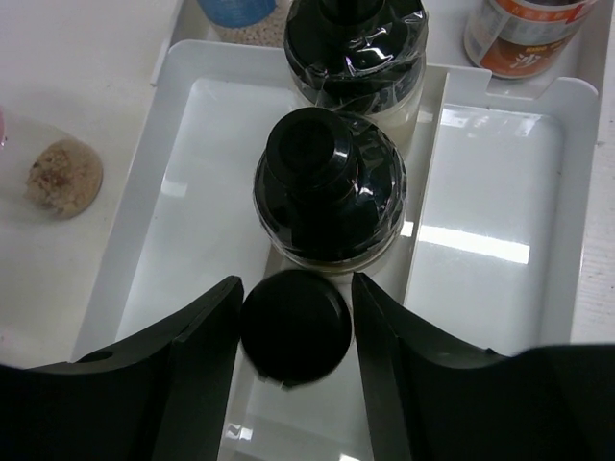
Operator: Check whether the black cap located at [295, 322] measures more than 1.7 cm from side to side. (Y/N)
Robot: Y
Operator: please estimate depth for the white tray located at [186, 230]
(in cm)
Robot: 26.5 cm
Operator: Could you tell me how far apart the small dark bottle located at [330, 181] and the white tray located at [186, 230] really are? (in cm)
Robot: 18.2 cm
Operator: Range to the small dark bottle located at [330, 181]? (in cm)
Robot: 10.8 cm
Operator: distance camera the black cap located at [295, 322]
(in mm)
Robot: 129 mm
